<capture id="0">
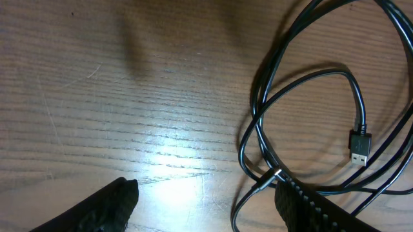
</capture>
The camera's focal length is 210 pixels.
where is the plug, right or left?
right
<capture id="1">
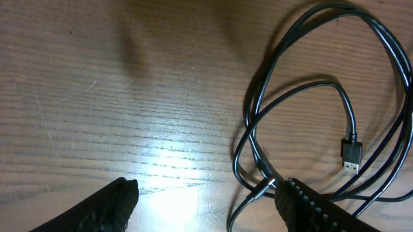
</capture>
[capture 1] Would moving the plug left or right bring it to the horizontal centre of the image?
left
